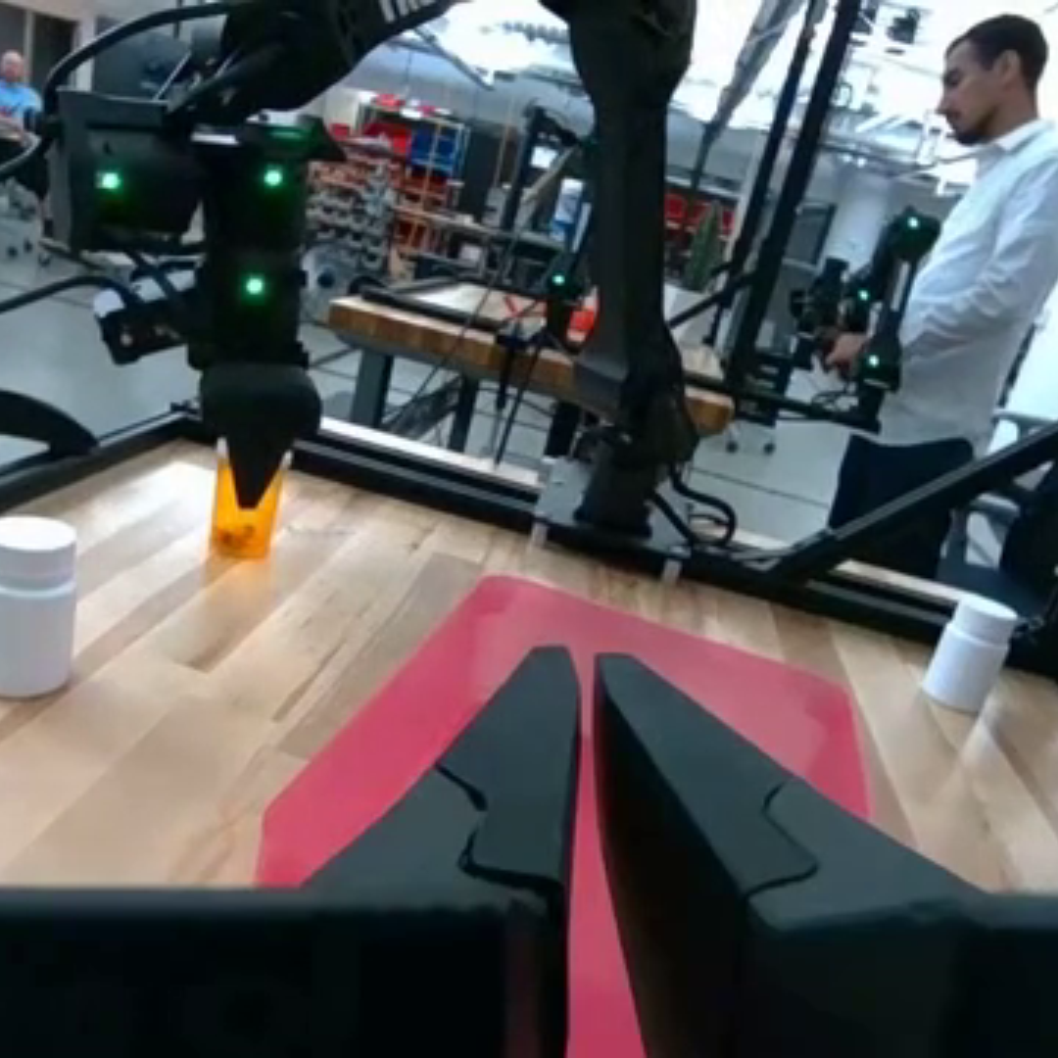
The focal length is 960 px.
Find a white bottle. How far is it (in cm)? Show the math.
Position in the image: (24, 574)
Edge pixels: (19, 698), (29, 519)
Span in the image = √((29 - 19)² + (698 - 519)²) = 179 px
Actual span ≈ 7.8 cm
Distance from the camera = focal length × actual span / span in the image = 960 × 7.8 / 179 = 41.8 cm
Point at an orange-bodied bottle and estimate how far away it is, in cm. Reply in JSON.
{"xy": [242, 527], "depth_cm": 59.9}
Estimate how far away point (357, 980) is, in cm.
3.6
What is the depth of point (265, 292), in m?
0.521
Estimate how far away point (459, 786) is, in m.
0.073
